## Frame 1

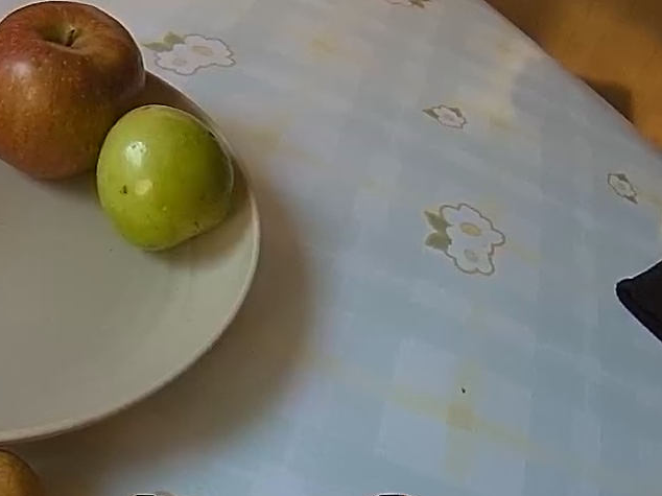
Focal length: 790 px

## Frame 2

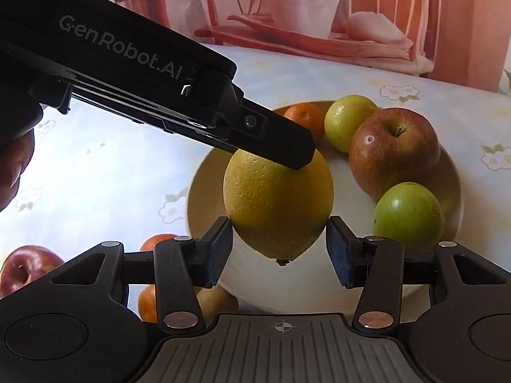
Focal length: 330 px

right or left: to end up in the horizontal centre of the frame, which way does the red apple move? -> right
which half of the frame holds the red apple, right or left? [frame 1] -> left
